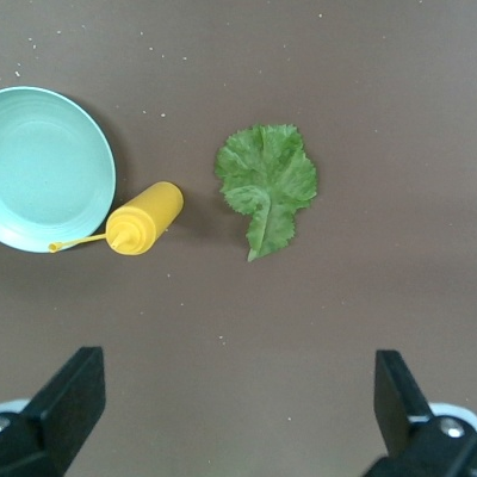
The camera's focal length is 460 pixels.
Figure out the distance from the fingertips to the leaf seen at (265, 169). Looks like 393 millimetres.
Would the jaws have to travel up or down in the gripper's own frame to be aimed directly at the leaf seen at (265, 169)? Move the gripper up.
